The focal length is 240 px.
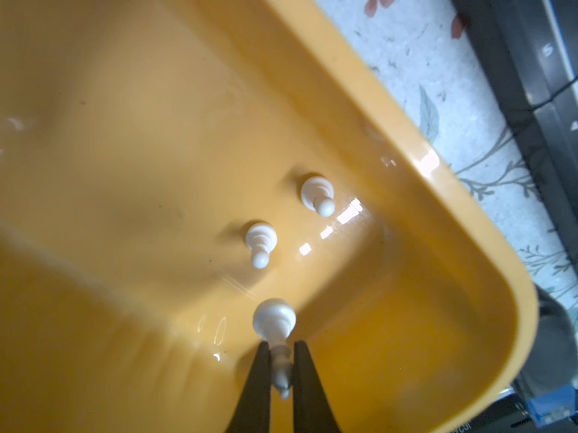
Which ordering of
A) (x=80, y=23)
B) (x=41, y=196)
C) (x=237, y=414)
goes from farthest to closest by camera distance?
(x=41, y=196)
(x=80, y=23)
(x=237, y=414)

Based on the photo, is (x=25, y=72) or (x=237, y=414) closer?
(x=237, y=414)

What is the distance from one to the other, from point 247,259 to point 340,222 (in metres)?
0.053

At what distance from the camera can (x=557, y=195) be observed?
0.398 ft

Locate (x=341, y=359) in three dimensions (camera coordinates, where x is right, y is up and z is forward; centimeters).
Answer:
(2.8, -7.2, 13.2)

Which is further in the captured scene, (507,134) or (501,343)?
(507,134)

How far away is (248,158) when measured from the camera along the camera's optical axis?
113mm

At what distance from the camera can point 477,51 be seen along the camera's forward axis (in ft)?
0.338

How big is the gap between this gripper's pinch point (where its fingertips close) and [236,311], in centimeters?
6.0

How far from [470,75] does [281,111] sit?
83 mm

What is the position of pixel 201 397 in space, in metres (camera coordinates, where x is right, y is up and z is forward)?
(-0.051, -0.099, 0.141)

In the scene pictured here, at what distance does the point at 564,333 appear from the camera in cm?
8.7

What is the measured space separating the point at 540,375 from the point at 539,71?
0.358 feet

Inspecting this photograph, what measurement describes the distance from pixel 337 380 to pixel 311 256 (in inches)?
2.39

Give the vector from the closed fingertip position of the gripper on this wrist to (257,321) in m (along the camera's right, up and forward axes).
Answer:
(-0.011, 0.007, 0.015)

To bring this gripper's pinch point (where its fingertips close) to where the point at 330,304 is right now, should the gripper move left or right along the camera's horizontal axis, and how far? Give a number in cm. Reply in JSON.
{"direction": "right", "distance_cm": 2.9}

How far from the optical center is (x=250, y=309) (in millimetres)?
147

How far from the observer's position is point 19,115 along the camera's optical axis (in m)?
0.101

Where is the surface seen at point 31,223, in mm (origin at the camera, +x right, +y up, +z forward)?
(-131, -3, 119)

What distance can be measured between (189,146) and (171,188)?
0.022 m

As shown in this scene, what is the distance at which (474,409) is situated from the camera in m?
0.089

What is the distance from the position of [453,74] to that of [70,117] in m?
0.166

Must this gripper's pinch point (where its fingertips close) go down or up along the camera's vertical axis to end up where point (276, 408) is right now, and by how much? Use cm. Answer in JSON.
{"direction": "down", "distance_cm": 4.9}

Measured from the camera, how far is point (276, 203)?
0.399 ft

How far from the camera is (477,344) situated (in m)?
0.089

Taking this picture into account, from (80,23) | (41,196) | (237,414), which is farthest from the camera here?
(41,196)

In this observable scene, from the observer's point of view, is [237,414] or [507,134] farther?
[507,134]
